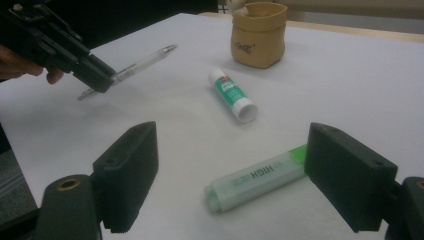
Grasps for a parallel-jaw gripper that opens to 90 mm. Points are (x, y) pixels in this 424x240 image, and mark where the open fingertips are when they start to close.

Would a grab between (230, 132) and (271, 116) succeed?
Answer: No

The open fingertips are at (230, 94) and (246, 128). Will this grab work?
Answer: No

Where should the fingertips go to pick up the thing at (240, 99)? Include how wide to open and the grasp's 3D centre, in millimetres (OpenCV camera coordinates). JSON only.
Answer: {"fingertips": [[210, 106], [250, 95]], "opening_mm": 53, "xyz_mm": [24, -24, 274]}

